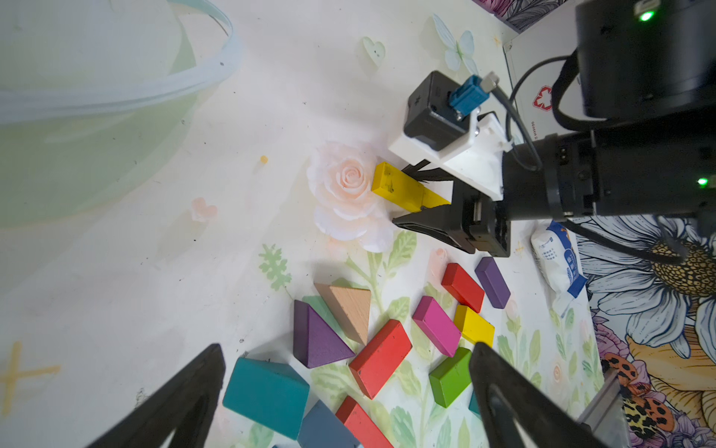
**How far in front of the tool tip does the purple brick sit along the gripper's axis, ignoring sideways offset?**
7.9 inches

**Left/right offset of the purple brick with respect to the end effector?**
7.6 inches right

